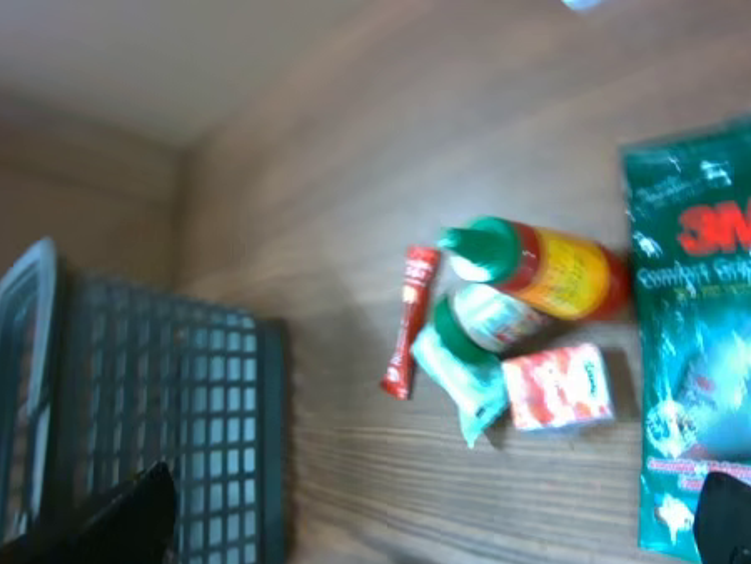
Moving forward 60 centimeters along where it's aimed, does the hand stay short of the bag seen at 746,191? (Y/N)
=> N
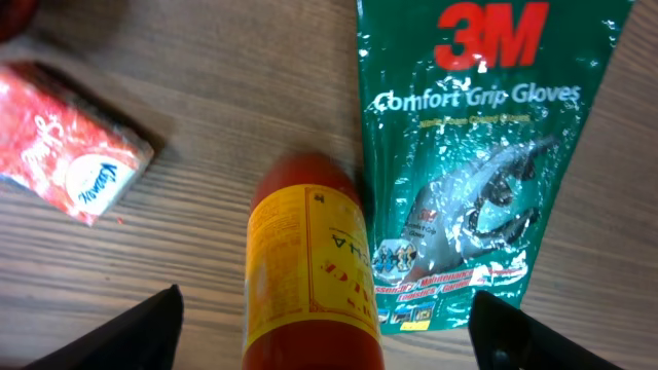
Moving forward 5.9 centimeters along where it's aimed, does the hand stay short of the bag seen at 480,70? (Y/N)
=> Y
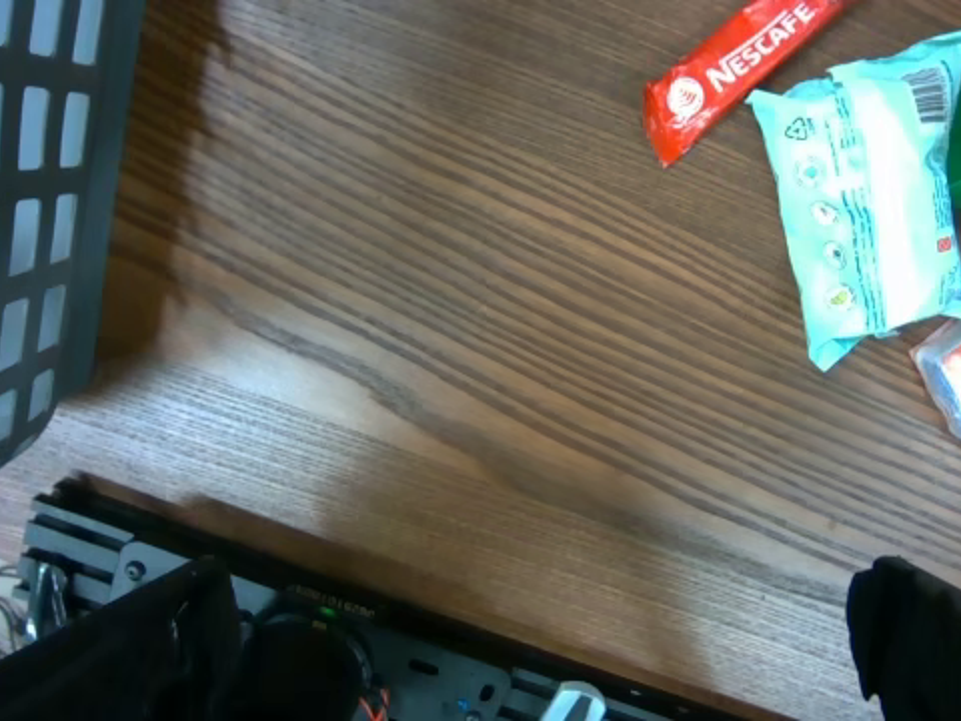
Moving forward 10 centimeters along where it's aimed, does the hand stay short of the barcode seen at 925,81? (Y/N)
=> Y
